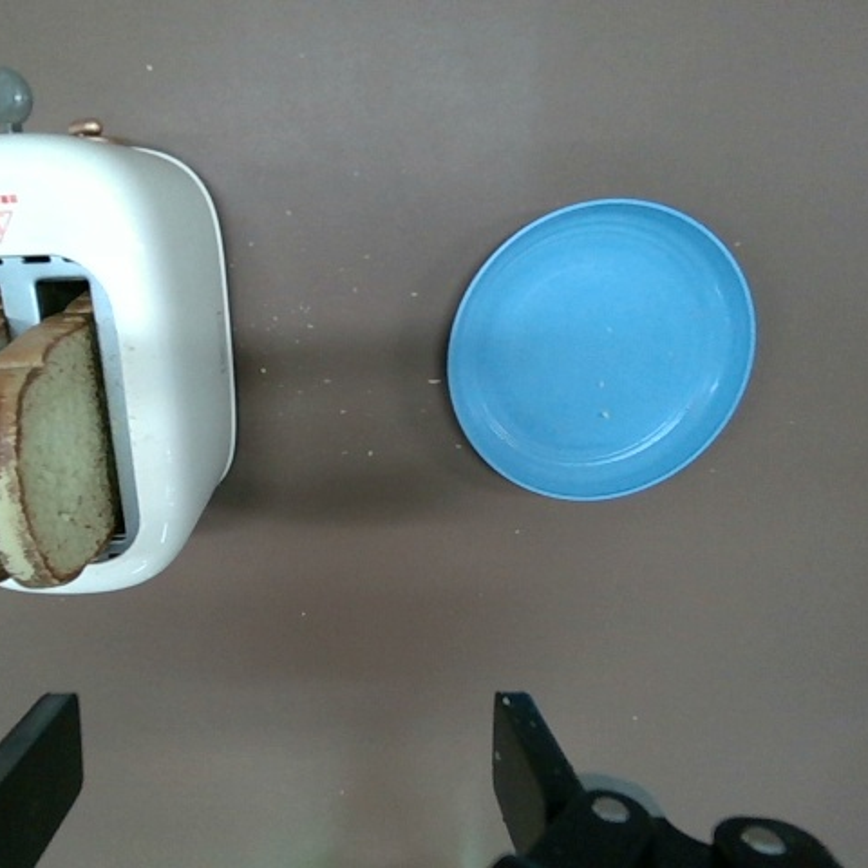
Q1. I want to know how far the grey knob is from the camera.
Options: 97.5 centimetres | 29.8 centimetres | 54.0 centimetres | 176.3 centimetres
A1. 29.8 centimetres

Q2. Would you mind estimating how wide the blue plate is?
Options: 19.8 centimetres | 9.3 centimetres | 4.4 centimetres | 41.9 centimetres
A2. 19.8 centimetres

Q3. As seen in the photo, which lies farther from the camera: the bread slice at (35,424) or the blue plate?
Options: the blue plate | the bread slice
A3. the blue plate

